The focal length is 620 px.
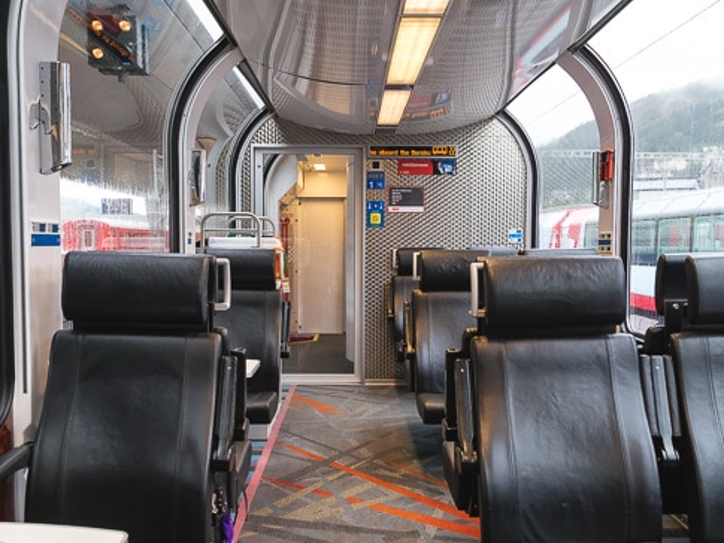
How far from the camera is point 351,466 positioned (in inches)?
161

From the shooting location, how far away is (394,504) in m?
3.45

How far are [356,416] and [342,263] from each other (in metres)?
2.52

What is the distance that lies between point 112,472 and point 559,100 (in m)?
5.21

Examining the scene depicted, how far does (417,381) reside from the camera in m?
4.25

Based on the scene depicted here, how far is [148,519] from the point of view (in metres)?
2.00

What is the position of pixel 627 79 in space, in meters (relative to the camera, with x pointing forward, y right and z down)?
(4.43, 1.82, -1.31)

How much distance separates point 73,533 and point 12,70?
1.66 metres

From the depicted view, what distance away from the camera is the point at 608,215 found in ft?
15.1

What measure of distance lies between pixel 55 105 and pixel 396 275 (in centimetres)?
383

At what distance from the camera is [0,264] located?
7.06 feet

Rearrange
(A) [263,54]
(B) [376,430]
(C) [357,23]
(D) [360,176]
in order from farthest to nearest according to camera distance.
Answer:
(D) [360,176], (B) [376,430], (A) [263,54], (C) [357,23]

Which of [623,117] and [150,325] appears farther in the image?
[623,117]

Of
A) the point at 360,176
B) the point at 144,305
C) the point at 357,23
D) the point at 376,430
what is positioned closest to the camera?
the point at 144,305

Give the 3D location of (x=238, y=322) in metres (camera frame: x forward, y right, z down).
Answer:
(4.17, -0.84, 0.35)

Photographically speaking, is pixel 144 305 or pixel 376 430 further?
pixel 376 430

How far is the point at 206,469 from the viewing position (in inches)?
80.1

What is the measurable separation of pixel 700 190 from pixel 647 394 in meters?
1.91

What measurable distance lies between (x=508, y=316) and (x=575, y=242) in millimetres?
3956

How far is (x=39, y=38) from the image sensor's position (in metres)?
2.28

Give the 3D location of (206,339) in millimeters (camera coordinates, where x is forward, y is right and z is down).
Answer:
(2195, -554, 243)

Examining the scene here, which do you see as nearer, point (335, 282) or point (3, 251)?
point (3, 251)

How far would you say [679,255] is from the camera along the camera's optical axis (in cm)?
253
